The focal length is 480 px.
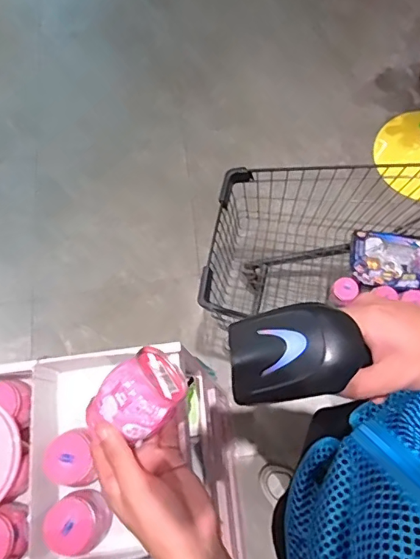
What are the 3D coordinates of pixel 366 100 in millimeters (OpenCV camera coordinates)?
(659, -758, 1930)

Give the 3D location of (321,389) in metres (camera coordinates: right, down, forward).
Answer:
(0.081, 0.079, 0.349)

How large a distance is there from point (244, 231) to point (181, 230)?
1.614ft

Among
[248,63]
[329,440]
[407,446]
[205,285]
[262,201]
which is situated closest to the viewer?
[407,446]

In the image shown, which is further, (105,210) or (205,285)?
(105,210)

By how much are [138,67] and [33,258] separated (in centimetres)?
90.9

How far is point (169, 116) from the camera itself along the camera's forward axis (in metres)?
1.82

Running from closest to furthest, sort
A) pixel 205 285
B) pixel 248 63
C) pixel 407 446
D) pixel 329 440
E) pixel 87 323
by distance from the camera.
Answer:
pixel 407 446, pixel 329 440, pixel 205 285, pixel 87 323, pixel 248 63

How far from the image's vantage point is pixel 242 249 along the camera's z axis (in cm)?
128.7

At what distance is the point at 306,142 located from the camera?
1.91 metres

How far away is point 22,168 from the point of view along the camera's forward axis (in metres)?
1.87

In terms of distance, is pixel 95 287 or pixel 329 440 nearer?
pixel 329 440

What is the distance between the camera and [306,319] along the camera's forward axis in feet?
1.16

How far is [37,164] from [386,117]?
141.0 centimetres

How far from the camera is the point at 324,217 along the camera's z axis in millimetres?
1186

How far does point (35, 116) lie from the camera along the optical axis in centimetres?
192.1

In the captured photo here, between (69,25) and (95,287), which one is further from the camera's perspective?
(69,25)

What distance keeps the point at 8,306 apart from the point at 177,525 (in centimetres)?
152.6

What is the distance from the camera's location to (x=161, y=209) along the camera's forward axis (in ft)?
5.73

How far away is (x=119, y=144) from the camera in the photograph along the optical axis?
6.008 ft

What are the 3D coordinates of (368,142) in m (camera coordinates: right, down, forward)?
(0.635, -0.552, 1.846)

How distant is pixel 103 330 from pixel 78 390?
67.3 centimetres

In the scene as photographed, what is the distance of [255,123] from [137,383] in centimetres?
167.7
